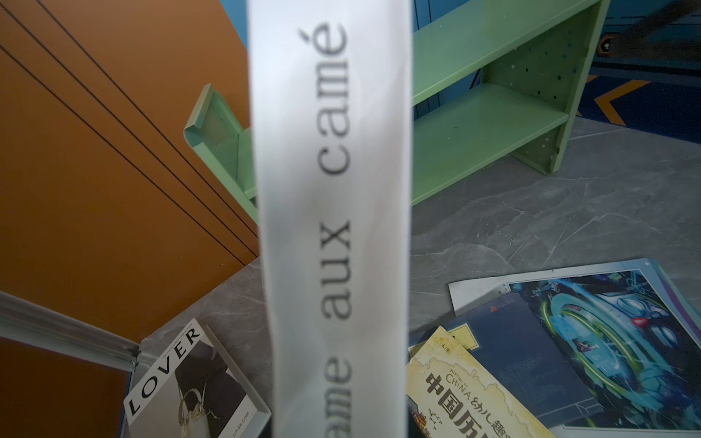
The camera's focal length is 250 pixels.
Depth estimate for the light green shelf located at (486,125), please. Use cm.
The estimated depth of the light green shelf located at (486,125) from the camera is 44.1 centimetres.
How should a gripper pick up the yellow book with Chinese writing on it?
Grip it gently by a free edge and lift slowly, so the cover doesn't bend and the books next to it aren't dragged along.
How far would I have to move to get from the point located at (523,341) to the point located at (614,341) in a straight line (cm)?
The direct distance between the point located at (523,341) and the point located at (614,341) works out to 10.1 centimetres.
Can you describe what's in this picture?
A white strip with dark printed lettering runs down the middle of the view, in front of a light green metal shelf and several books lying on a grey marbled floor, with an orange panelled surface on the left.
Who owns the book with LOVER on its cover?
I can't tell who owns it from the photo.
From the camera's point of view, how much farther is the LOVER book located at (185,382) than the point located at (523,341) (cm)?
The distance from the camera to the LOVER book located at (185,382) minus the distance to the point located at (523,341) comes out to 12.7 centimetres.
